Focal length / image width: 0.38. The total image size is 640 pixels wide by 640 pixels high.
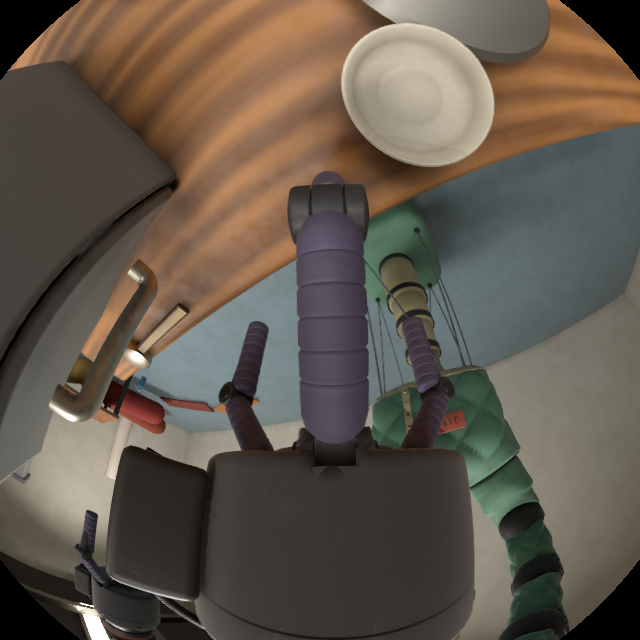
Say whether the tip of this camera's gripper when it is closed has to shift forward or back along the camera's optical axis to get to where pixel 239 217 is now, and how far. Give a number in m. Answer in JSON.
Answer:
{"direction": "forward", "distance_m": 0.073}

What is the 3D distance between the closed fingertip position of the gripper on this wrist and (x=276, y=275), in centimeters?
132.8

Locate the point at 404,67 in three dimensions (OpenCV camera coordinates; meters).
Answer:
(0.061, -0.182, 0.096)

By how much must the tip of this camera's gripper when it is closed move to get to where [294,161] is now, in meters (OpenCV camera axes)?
(-0.028, -0.113, 0.035)

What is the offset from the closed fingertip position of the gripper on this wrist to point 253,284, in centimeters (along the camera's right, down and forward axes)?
(-8.5, -2.4, 14.0)

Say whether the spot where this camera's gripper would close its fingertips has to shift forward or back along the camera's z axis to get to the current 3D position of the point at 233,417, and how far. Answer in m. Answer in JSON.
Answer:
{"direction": "back", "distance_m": 0.026}

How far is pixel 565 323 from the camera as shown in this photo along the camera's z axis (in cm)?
165.1

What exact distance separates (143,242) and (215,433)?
5101 mm

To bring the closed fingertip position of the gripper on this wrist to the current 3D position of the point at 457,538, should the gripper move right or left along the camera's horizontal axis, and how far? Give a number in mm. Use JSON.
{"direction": "right", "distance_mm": 21}

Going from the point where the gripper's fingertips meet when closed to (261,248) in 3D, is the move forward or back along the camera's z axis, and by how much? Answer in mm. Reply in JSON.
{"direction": "forward", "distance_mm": 99}

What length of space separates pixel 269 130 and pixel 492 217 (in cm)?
140.7

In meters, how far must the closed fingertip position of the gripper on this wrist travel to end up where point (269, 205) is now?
0.120

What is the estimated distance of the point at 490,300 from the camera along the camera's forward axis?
149.2 cm

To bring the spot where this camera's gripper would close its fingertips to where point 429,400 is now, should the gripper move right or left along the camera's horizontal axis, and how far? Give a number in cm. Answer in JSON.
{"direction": "right", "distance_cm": 4.7}

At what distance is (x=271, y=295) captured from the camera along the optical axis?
1529 millimetres

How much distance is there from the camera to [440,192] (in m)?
0.976

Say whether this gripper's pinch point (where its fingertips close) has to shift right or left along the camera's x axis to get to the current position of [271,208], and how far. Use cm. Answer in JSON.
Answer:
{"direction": "left", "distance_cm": 5.1}

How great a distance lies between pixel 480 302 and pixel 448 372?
4.417 ft

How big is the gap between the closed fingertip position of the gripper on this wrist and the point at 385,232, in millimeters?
956

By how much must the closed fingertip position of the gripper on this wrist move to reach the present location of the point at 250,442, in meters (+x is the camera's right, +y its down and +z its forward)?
(-0.037, 0.069, -0.041)
